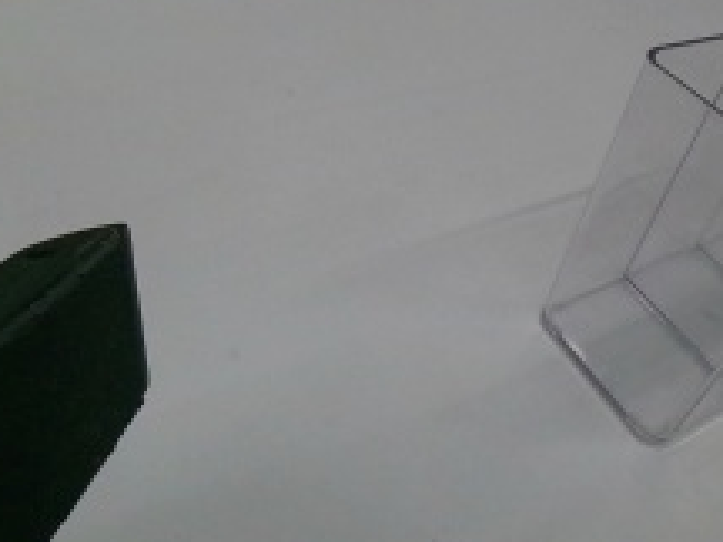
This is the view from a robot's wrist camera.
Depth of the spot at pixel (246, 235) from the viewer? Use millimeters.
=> 252 millimetres
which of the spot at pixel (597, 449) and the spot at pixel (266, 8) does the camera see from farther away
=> the spot at pixel (266, 8)
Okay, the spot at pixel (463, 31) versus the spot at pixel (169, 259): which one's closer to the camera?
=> the spot at pixel (169, 259)
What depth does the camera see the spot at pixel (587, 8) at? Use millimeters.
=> 401 millimetres
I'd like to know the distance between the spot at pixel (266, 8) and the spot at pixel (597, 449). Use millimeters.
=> 258 millimetres
